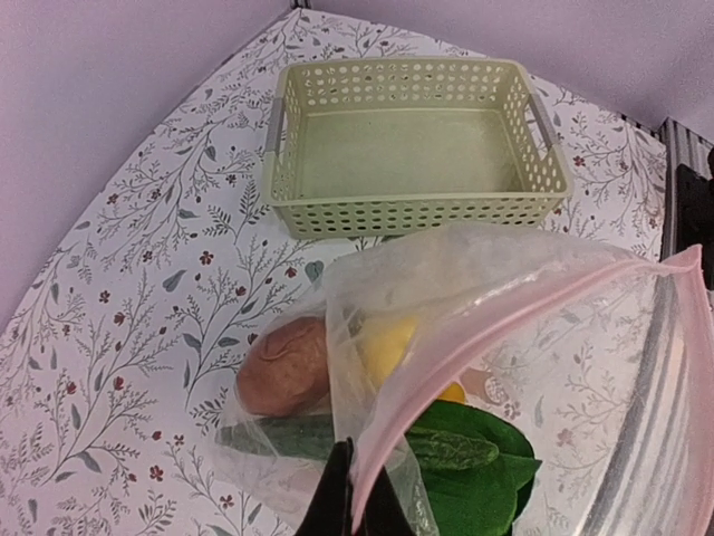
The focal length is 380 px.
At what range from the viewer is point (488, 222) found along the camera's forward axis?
36.3 cm

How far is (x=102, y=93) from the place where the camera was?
0.401 metres

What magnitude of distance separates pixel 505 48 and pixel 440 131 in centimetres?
26.5

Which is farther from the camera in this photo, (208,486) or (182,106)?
(182,106)

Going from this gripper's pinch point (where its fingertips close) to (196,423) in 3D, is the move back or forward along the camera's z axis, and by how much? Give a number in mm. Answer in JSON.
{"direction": "forward", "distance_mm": 230}

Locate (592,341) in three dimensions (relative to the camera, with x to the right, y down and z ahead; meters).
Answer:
(0.246, 0.080, 0.333)

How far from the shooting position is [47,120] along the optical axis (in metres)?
0.344

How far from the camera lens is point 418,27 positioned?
0.585 metres

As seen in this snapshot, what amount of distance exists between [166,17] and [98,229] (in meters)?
0.319

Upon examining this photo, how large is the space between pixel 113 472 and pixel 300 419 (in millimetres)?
249

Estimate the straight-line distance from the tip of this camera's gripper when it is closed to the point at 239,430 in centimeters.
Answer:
26.3

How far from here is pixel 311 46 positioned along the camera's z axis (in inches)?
21.78

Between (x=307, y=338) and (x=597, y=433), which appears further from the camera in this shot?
(x=597, y=433)

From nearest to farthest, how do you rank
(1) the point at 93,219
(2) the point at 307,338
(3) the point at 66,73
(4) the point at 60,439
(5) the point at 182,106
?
(2) the point at 307,338, (4) the point at 60,439, (3) the point at 66,73, (1) the point at 93,219, (5) the point at 182,106

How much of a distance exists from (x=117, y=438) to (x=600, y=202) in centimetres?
61.7

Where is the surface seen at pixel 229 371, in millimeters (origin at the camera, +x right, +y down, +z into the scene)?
(-120, 104, 345)

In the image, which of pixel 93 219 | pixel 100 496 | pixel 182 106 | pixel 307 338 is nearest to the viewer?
pixel 307 338

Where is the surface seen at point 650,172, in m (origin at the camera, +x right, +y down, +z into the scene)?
(0.426, -0.129, 0.419)

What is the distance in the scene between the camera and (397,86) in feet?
1.434

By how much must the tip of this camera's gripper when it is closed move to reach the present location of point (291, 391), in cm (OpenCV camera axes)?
(-3.9, 2.9, 13.6)

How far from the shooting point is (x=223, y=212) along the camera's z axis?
1.384 ft

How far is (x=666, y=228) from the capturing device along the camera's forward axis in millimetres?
381

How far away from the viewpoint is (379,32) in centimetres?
56.2

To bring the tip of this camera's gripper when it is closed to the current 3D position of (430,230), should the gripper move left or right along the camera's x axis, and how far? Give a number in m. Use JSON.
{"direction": "right", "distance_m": 0.074}

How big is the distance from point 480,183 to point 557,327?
18.3cm

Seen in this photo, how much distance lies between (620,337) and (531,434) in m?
0.146

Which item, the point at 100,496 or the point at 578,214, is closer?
the point at 100,496
